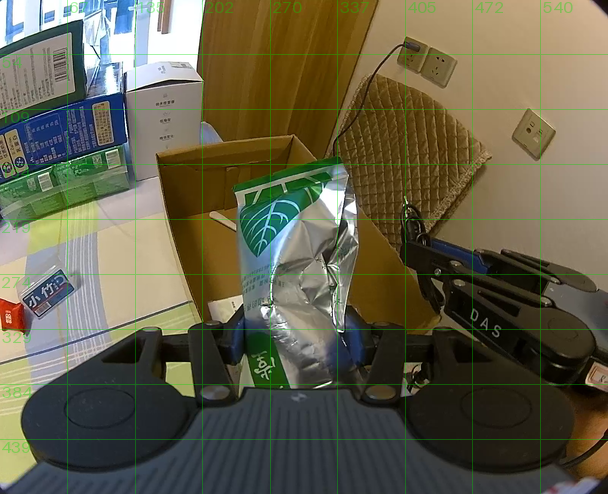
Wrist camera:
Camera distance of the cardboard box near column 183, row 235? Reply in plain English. Close to 39.5 cm.
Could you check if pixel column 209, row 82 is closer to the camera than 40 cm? No.
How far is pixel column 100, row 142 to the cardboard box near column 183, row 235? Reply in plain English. Close to 19.7 cm.
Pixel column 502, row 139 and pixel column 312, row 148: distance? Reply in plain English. They're about 58.4 cm apart.
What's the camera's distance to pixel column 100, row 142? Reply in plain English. 32.4 cm or so.
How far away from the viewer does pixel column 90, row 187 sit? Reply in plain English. About 35.9 cm.
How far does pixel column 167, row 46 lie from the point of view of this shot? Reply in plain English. That's 57.7 cm.
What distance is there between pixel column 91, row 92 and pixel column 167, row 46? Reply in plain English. It's about 44.3 cm.
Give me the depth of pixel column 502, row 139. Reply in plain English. Pixel column 502, row 139 sits about 48.3 cm away.
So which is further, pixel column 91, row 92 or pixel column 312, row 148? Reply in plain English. Pixel column 312, row 148.
